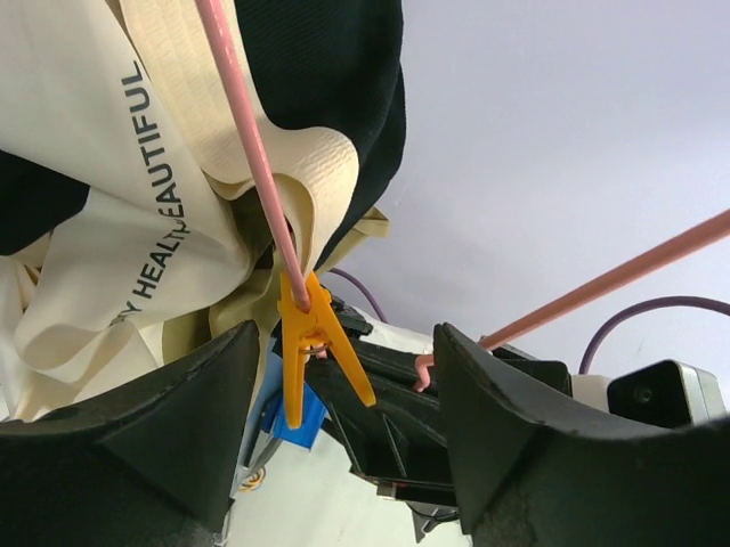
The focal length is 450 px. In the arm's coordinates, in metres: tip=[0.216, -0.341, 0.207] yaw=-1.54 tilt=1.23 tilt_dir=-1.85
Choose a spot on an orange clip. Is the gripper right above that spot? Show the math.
Orange clip: pixel (313, 329)
Where the gripper would land: (293, 310)
Error right in the image ≈ -0.006 m (measured parallel to the ground, though from here the point appears right of the landing spot)
Error up in the image ≈ 0.004 m
Image right, in the arm's axes = (cos(yaw), sin(yaw)) = (cos(-1.54), sin(-1.54)) = (0.031, -1.000)
Image up, in the arm's axes = (-sin(yaw), cos(yaw)) = (1.000, 0.031)
Move = error right × image right + error up × image up = -0.006 × (0.031, -1.000) + 0.004 × (1.000, 0.031) = (0.004, 0.006) m
Goal = tip + move = (0.216, -0.341) + (0.004, 0.006) = (0.220, -0.335) m
Length of the move = √(0.004² + 0.006²) = 0.007 m
Lined up (within 0.02 m)? 0.007 < 0.02, so yes
